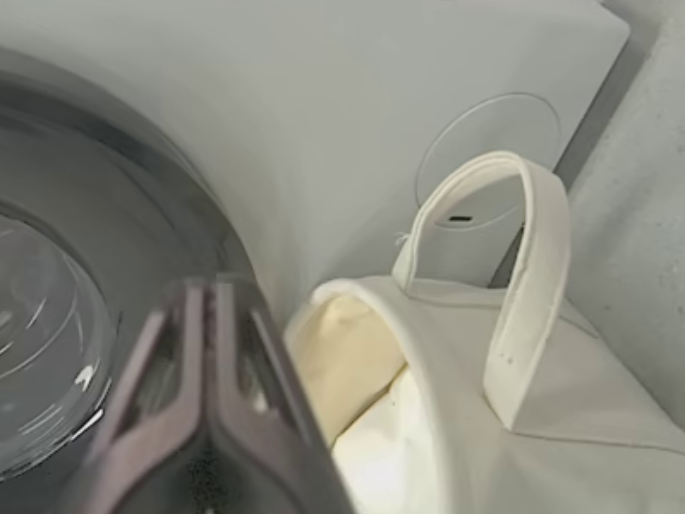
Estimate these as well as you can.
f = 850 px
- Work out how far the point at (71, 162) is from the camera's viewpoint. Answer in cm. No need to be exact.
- The point at (71, 162) sits about 44 cm away.
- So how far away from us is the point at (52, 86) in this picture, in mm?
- 425 mm.
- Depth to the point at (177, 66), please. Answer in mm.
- Around 470 mm.
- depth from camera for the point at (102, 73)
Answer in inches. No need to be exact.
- It's roughly 18 in from the lens.
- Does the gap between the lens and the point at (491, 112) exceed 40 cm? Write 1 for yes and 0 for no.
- 1
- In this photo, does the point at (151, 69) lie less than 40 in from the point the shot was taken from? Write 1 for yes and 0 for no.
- 1
